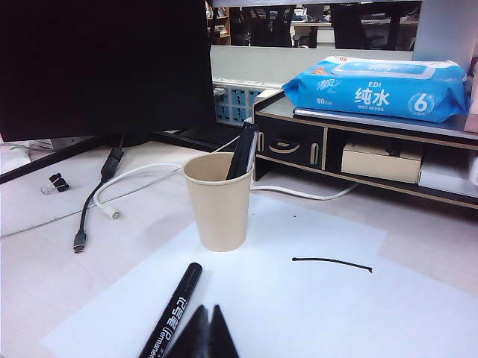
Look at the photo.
The beige paper cup at pixel (219, 201) width?
Answer:
6.2 centimetres
longest dimension the beige paper cup at pixel (219, 201)
Answer:
10.9 centimetres
Please identify which of the binder clip at pixel (58, 183) and the marker at pixel (160, 338) is nearest the camera.
Answer:
the marker
Given the beige paper cup at pixel (219, 201) and the dark monitor at pixel (92, 67), return the one closer to the camera.
Answer:
the beige paper cup
